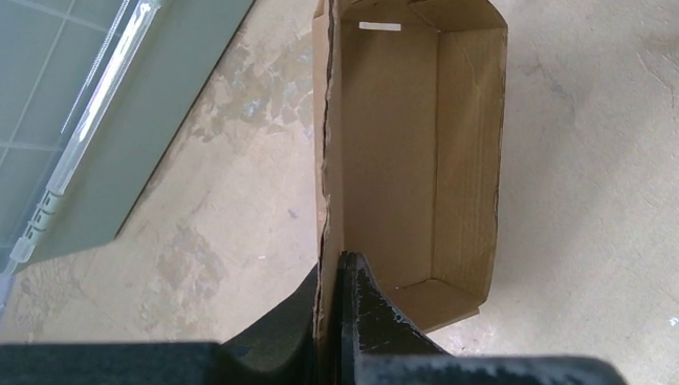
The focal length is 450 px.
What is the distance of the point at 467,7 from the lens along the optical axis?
232 millimetres

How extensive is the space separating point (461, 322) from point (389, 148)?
0.494 ft

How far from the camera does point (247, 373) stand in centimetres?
4.2

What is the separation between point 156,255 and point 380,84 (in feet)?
1.138

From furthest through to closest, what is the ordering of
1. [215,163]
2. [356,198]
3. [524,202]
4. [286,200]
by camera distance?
[215,163], [286,200], [524,202], [356,198]

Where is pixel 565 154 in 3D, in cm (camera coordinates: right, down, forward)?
(15.2, -2.5, 29.3)

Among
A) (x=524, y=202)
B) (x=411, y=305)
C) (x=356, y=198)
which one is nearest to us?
(x=356, y=198)

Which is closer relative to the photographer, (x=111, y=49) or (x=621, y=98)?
(x=621, y=98)

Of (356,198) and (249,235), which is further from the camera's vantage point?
(249,235)

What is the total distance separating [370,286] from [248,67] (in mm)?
353

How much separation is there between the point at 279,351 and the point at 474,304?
23.8 cm

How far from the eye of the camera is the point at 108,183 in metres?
0.441

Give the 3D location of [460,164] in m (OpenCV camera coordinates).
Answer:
(0.078, -0.018, 0.286)

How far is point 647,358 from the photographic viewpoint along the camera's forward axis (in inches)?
10.76

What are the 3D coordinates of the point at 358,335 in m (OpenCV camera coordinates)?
(0.004, 0.026, 0.084)

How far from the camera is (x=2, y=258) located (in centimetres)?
41.8

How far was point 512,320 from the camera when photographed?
314mm

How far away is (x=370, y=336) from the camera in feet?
0.275

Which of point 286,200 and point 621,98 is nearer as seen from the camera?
point 621,98

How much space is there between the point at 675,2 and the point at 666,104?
0.062 metres

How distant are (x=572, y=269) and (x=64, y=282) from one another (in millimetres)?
575

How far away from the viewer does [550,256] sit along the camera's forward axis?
0.300 meters

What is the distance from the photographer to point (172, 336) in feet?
1.591
